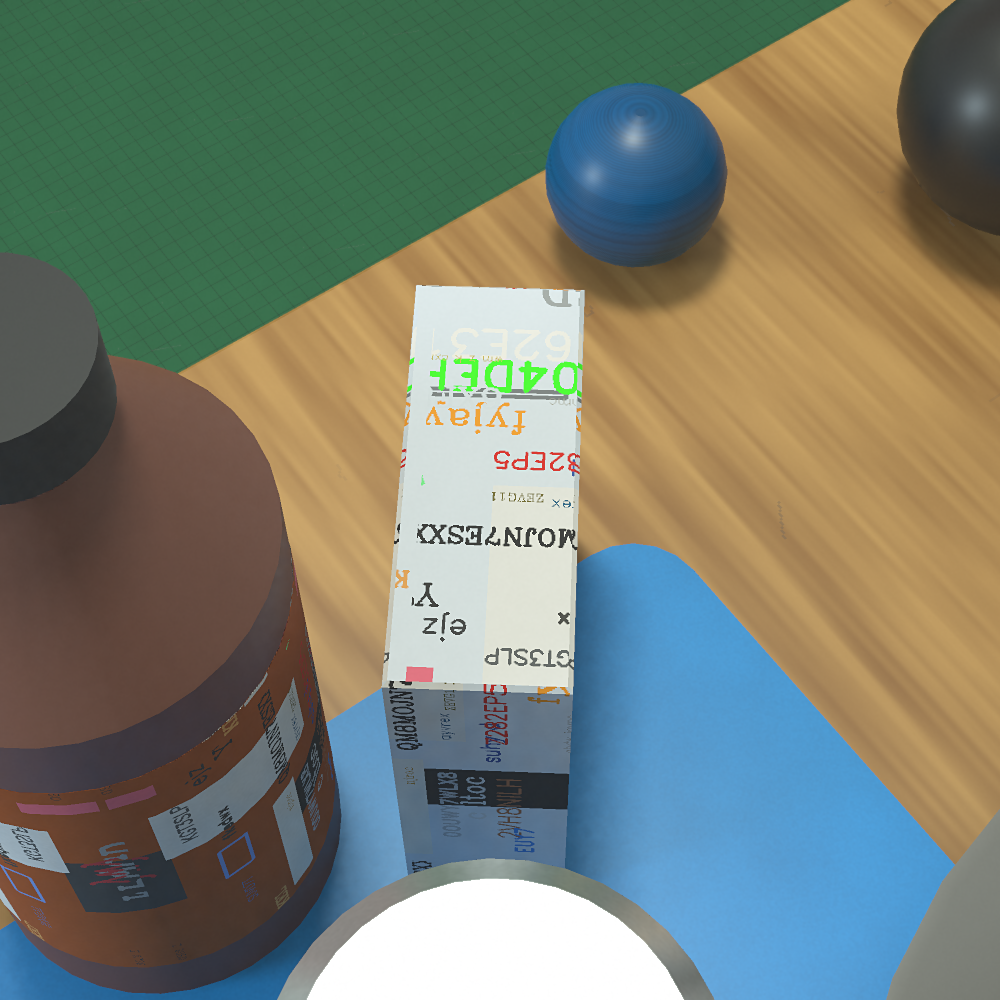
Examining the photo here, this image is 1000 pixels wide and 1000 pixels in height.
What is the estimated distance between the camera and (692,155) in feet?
1.349

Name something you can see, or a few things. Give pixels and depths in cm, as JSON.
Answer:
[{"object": "box", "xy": [486, 575], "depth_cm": 30.3}]

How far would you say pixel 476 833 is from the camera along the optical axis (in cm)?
34.2

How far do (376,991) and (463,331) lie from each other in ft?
0.458

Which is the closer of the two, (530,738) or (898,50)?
(530,738)

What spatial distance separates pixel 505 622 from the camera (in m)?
0.299

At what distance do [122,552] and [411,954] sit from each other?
2.76 inches

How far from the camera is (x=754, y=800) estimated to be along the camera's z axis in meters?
0.371

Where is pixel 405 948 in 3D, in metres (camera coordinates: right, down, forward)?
(-0.011, 0.050, 0.219)

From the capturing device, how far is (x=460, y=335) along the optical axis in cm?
32.8

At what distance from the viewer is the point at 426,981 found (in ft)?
0.710

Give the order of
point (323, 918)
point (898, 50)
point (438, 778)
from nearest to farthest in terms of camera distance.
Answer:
point (438, 778) < point (323, 918) < point (898, 50)

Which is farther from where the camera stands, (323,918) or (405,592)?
(323,918)

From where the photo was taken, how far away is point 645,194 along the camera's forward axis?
16.12 inches

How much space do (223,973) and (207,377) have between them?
0.442 ft

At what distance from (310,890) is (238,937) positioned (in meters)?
0.019

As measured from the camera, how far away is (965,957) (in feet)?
1.109

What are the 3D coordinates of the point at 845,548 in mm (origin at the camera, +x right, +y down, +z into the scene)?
(71, 10, 401)
